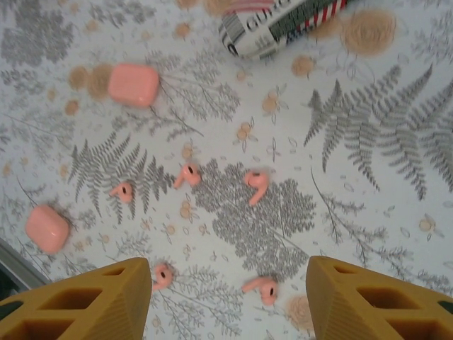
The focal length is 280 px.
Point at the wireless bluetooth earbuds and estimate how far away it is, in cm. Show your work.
Position in the image: (256, 185)
Edges: (255, 171), (260, 198)
Size in the image = √((260 − 255)² + (198 − 171)²) = 27 px
Physical size ≈ 2.5 cm
Depth = focal length × physical size ÷ size in the image = 280 × 2.5 ÷ 27 = 25.9 cm
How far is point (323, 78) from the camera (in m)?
0.240
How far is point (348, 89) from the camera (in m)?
0.232
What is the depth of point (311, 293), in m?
0.090
